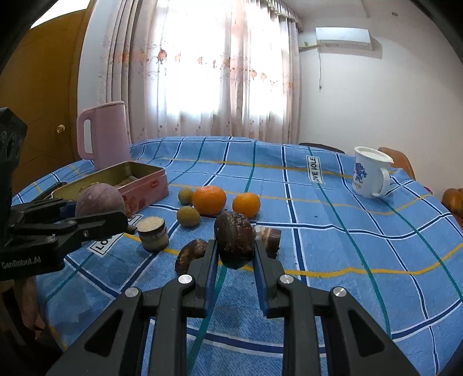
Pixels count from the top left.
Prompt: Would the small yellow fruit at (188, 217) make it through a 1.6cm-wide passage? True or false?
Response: False.

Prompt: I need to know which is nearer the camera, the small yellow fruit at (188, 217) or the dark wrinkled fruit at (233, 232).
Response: The dark wrinkled fruit.

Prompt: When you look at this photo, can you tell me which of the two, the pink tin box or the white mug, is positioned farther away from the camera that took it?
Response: The white mug.

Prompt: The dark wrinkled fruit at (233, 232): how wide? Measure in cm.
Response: About 2.3cm.

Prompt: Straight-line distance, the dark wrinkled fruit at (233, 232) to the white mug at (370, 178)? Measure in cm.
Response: About 34.9cm.

